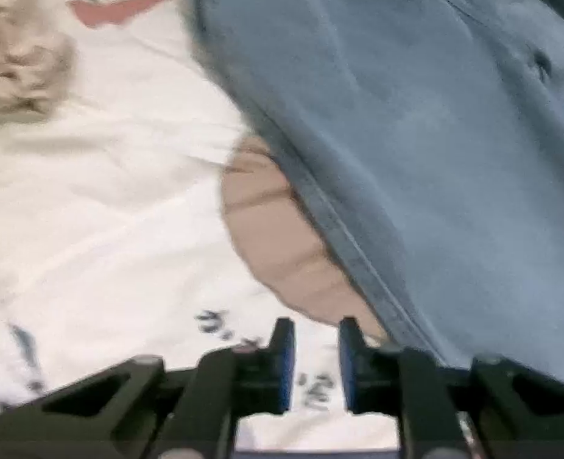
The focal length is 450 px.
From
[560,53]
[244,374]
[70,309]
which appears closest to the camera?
[244,374]

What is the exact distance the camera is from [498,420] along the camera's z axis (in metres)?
0.068

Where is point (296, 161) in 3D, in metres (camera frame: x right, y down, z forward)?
(0.009, -0.046, 0.304)

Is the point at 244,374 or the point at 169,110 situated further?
the point at 169,110

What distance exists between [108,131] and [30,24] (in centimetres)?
9.8

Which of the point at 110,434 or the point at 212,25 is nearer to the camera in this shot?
the point at 110,434

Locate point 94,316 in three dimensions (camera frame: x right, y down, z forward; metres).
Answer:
(-0.117, 0.054, 0.261)

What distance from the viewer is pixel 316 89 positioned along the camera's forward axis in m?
0.311

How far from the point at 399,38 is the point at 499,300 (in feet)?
0.734

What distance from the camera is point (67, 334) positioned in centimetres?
25.2

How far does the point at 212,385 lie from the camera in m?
0.084

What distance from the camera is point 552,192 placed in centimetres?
33.4

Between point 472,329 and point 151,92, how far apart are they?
0.280m

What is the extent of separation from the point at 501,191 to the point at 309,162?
15.8 cm

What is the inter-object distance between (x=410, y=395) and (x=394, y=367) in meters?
0.017

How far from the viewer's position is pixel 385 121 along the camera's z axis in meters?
0.320

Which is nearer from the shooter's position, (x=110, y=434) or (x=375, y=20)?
(x=110, y=434)

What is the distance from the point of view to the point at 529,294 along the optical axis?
1.019 feet

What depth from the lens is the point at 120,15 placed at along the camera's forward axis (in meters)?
0.307

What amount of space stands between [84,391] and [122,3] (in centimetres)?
32.4

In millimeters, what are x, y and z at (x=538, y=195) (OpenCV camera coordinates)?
(213, -27, 333)

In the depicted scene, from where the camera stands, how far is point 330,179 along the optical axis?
30.0 cm

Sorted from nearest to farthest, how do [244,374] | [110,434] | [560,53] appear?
[110,434]
[244,374]
[560,53]
